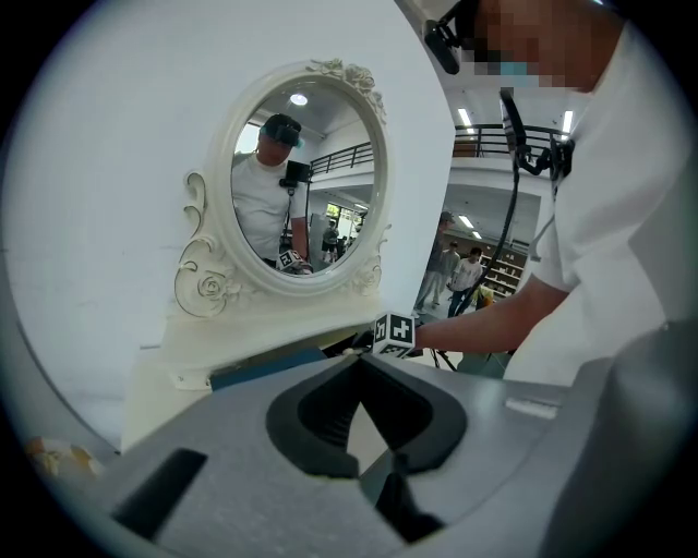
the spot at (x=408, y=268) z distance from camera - 0.941 meters
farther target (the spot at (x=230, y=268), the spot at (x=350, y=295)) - The spot at (x=350, y=295)
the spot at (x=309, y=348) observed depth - 0.394 meters
